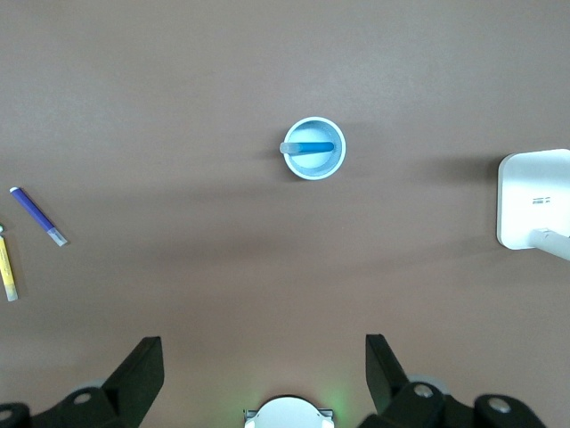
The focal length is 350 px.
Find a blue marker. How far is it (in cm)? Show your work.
Pixel: (34, 211)
Endpoints: (12, 187), (64, 244)
Span in pixels = √((64 − 12)² + (244 − 187)²) = 77 px
Actual span ≈ 13.4 cm
Depth = focal length × actual span / span in pixels = 350 × 13.4 / 77 = 60.9 cm
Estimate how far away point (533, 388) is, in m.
0.687
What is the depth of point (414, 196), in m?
0.604
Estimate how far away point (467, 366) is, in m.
0.681
